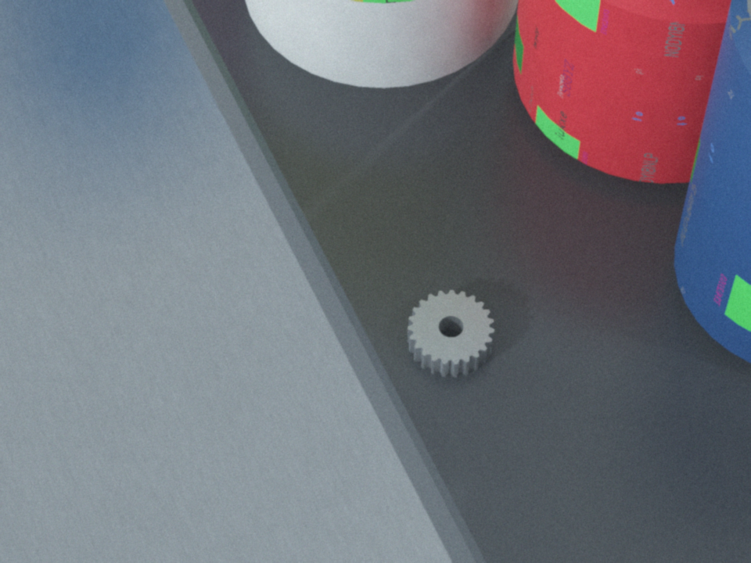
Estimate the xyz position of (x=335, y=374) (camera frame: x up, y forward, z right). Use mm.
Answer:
(-62, 1324, -26)

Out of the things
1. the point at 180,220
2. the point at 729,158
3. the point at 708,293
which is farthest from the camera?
the point at 180,220

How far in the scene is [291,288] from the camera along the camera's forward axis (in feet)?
4.46

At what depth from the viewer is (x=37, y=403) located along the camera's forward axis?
1313 millimetres

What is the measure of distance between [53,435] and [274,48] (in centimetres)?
72.9

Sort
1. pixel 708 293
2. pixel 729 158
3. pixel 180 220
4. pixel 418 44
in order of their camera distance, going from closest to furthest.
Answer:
pixel 729 158 → pixel 708 293 → pixel 418 44 → pixel 180 220

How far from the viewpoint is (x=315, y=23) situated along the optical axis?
1.933 ft

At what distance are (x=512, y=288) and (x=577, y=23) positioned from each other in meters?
0.08

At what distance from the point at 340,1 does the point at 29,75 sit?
91.6 cm

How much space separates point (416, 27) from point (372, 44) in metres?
0.01

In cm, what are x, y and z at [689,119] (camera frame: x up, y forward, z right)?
(4.5, 55.5, 8.7)

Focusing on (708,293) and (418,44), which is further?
(418,44)

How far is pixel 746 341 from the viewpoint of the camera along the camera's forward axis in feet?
1.78

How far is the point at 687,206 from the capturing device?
21.41 inches

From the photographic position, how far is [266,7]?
1.977 ft

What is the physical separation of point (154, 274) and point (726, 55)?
91.6cm

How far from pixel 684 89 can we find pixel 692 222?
0.04 meters

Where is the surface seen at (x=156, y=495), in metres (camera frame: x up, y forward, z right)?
(-0.137, 1.278, -0.141)

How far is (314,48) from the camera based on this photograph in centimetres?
59.9

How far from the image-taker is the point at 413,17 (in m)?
0.58

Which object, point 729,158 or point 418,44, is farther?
point 418,44

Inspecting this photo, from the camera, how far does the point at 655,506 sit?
534 millimetres
